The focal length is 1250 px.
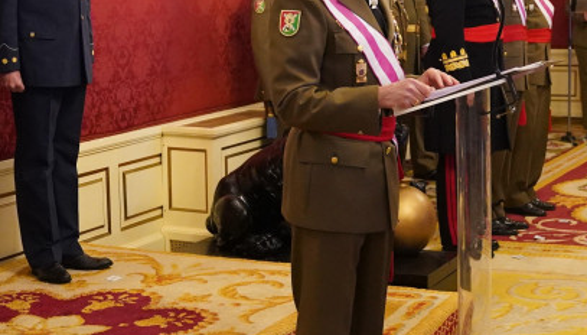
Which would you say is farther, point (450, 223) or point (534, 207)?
point (534, 207)

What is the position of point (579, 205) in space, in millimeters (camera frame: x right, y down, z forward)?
(1586, 211, 7044)

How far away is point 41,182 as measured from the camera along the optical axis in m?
4.67

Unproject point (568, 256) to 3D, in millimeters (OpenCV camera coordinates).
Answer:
(1260, 405, 5805)

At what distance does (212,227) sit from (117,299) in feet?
4.02

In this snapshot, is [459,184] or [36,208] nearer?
[459,184]

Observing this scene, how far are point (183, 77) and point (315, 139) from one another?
347 centimetres

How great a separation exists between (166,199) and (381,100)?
347 centimetres

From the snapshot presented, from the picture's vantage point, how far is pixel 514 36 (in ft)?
19.6

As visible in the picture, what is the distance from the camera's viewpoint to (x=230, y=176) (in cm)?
557

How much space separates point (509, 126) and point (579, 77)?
4.89m

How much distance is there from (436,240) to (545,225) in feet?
2.18

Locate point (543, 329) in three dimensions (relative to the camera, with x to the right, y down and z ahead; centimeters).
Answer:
(91, 59, 463)

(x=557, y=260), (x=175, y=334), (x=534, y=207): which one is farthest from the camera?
(x=534, y=207)

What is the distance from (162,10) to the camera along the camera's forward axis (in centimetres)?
611

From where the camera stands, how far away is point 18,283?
4633mm

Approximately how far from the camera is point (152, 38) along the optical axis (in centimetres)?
602

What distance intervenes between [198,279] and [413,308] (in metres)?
0.82

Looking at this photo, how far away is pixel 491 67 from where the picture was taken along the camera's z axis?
549 cm

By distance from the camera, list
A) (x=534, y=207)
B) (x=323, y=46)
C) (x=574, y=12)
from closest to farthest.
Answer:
(x=323, y=46), (x=534, y=207), (x=574, y=12)

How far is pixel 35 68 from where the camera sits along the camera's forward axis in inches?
182

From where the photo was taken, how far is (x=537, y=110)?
6629 mm
